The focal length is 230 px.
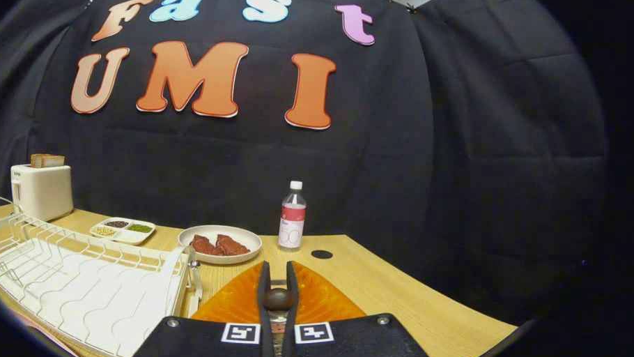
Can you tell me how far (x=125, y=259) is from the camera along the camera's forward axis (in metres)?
0.281

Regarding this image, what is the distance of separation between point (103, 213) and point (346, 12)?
51.90 inches

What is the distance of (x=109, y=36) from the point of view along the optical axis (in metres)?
0.426

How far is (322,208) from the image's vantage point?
74.2 centimetres

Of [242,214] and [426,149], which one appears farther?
[426,149]

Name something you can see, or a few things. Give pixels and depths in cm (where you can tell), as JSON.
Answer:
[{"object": "orange ribbed plate", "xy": [235, 306], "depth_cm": 8.3}, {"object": "clear bottle", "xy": [291, 217]}, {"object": "small divided dish", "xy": [122, 229], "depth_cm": 40.3}, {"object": "white toaster", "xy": [42, 188]}, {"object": "white dish rack", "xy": [81, 285]}, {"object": "spoon", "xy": [278, 298]}]

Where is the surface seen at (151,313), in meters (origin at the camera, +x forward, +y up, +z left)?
(0.178, -0.201, 0.191)

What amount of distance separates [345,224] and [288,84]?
1.874 feet

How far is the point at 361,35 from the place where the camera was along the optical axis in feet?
2.465

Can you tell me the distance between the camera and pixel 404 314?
0.272 m

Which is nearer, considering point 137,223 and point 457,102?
point 137,223

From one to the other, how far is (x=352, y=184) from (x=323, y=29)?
0.678 metres

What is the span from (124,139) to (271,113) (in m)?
0.499

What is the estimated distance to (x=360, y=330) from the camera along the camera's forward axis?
0.063 metres

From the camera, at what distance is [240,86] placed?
2.071 feet

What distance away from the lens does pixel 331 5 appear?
0.707 metres

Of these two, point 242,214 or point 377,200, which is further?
point 377,200

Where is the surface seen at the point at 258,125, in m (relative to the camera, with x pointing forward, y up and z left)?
(0.661, 0.187, 0.174)
